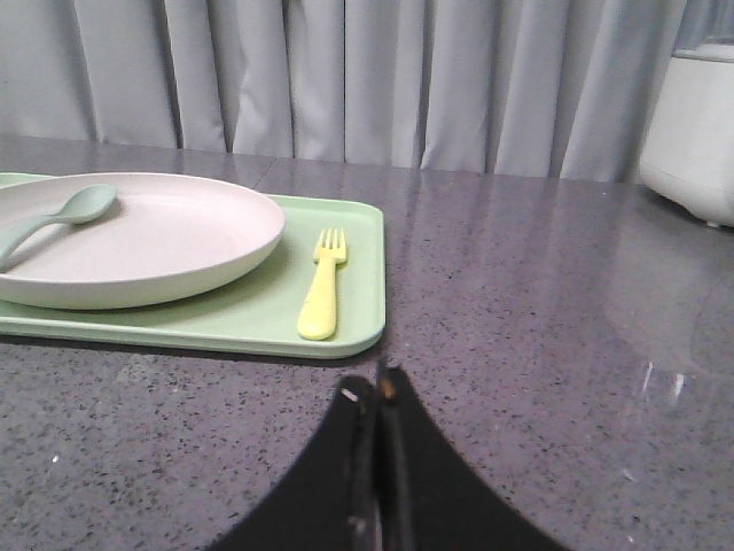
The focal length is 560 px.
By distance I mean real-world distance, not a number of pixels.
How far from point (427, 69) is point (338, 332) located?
1.555ft

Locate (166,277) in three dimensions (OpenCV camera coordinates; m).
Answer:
(-0.107, 0.008, 0.308)

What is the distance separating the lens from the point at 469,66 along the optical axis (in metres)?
0.684

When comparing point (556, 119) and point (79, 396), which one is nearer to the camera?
point (79, 396)

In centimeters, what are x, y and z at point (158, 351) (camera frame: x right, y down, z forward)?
(-10.8, 4.7, 30.0)

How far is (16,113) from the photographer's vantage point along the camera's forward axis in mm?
731

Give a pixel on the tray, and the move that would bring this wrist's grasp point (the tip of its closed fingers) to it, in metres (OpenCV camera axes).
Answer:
[231, 316], offset (-0.082, 0.000, 0.219)

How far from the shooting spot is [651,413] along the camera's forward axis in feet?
0.922

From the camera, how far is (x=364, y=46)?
67.8cm

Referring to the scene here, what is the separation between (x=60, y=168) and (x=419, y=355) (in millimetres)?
492

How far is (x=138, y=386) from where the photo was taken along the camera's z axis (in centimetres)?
27.1

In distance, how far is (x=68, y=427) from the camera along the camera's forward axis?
0.242 metres

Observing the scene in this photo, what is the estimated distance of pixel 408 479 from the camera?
76mm

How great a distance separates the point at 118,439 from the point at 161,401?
0.091 ft

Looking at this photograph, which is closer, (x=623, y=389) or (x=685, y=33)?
(x=623, y=389)

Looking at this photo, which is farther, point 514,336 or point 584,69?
point 584,69

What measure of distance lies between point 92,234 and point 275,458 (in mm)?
285

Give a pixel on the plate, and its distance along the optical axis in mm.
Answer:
(150, 246), 426 mm

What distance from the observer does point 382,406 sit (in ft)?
0.316
